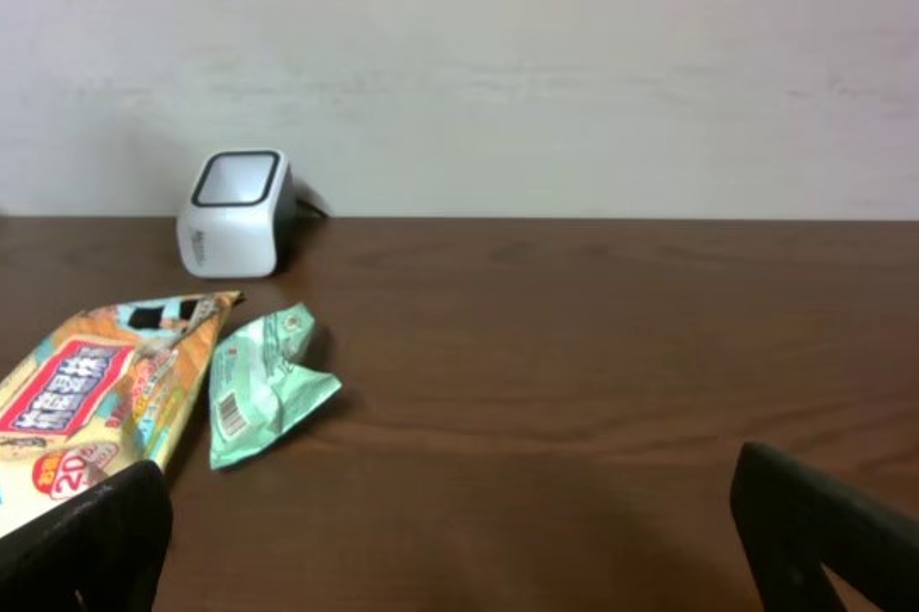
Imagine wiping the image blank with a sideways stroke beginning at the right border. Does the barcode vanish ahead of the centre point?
no

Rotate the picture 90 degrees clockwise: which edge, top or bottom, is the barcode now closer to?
top

